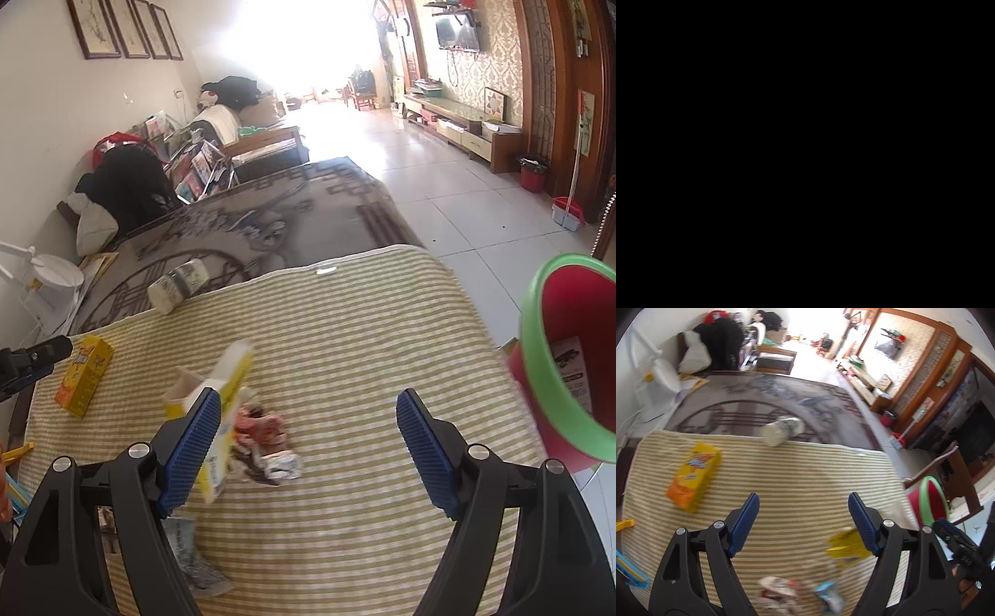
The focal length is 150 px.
Q1. The orange box located at x=692, y=479 or the white bottle located at x=781, y=430: which one is farther away from the camera?
A1. The white bottle.

Q2. I need to know if the point at x=695, y=451 is closer than 0.096 metres to the camera.
A2. No.

Q3. How far is the yellow carton located at x=847, y=545 away from the orange box located at x=692, y=479? No need to be exact.
A3. About 0.28 metres.

